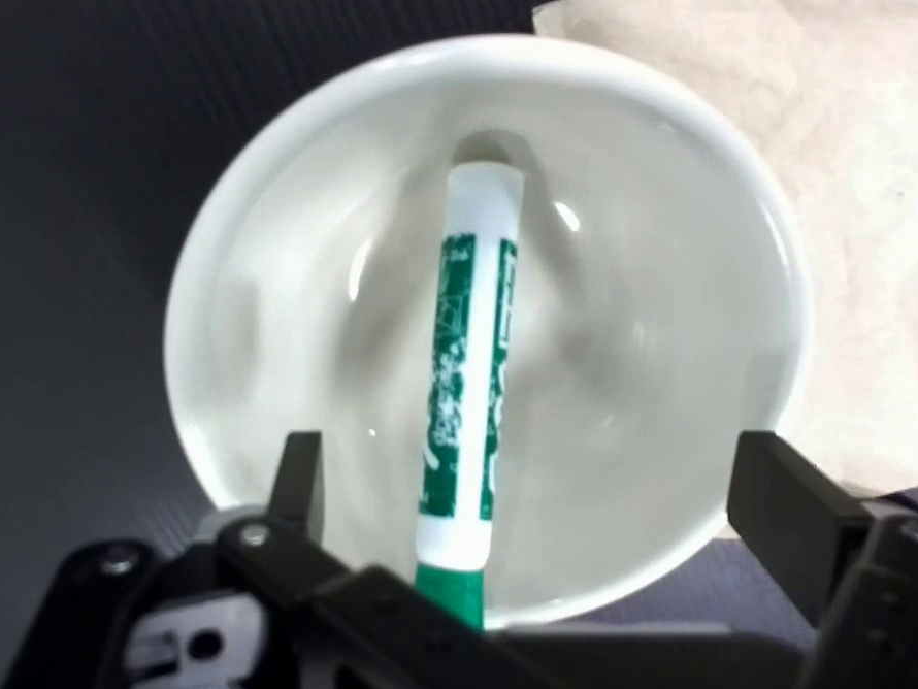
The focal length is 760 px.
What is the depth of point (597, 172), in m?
0.167
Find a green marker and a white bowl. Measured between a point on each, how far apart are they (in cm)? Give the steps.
Green marker: pixel (470, 361), depth ≈ 16.3 cm
White bowl: pixel (664, 309), depth ≈ 18.2 cm
Offset in the image plane ≈ 5.0 cm
Depth offset = 18.2 - 16.3 = 1.9 cm
Total distance = sqrt(offset in the image plane^2 + depth offset^2) = sqrt(5.0^2 + 1.9^2) = 5.3 cm
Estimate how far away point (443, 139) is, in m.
0.165
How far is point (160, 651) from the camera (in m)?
0.108
